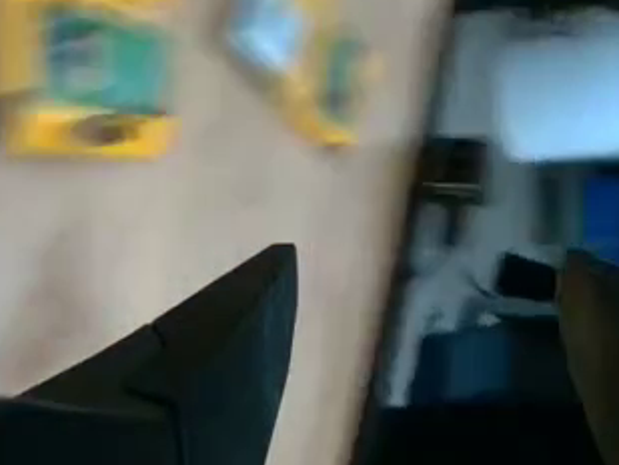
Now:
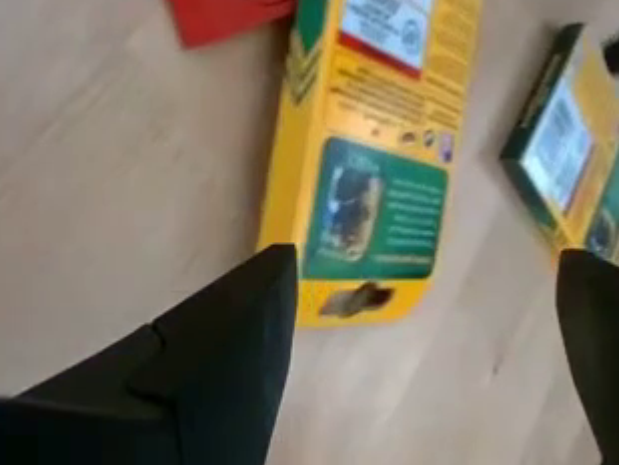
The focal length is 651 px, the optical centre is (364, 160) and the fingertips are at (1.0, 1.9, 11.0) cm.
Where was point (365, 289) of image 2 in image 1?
[107, 125]
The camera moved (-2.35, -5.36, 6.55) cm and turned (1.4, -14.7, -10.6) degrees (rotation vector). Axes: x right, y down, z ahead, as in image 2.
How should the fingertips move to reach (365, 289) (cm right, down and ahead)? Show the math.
Same point in image 1: (107, 125)
Lens distortion: small
Corrected for the turn = (107, 125) rotated by (-1.4, 14.7, 10.6) degrees = (294, 114)
Disparity in y = 114 - 289 = -175 px
Pixels from centre = 114 - 160 = -46 px
Depth = (focal length * move down - pixels from centre * move ahead) / disparity = (651 * (-5.36) - (-46) * 6.55) / (-175) = (-3489.36 - (-301.3)) / (-175) = -3188.06 / (-175) = 18.2 cm
Right of the camera = (x - centre x) * depth / focal length = (365 - 364) * 18.2 / 651 = 0.0 cm
Down from the camera = (y - centre y) * depth / focal length = (289 - 160) * 18.2 / 651 = 3.6 cm
Offset = (right, down, depth) - fingertips = (0.0, 3.6, 18.2) - (1.0, 1.9, 11.0) = (-1.0, 1.7, 7.2) cm
Is that point where the fingertips would close? no
